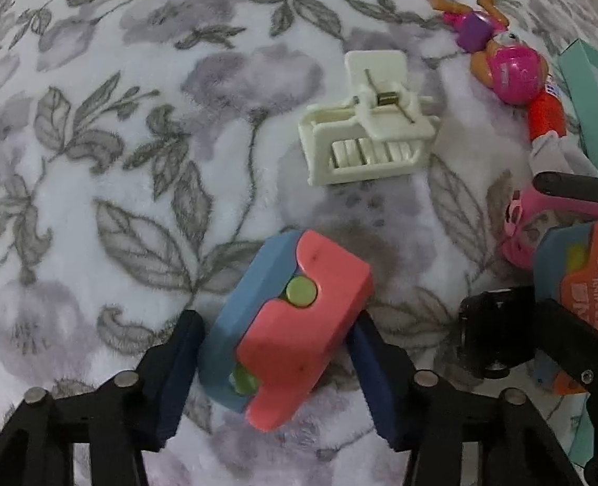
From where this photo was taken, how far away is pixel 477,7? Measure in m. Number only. 0.134
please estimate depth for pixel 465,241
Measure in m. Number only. 0.114
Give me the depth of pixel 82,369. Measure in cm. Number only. 9.6
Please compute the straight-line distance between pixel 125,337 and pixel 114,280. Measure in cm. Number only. 2.1
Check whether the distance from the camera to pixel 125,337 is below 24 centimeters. Yes
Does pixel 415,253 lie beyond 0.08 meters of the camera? Yes
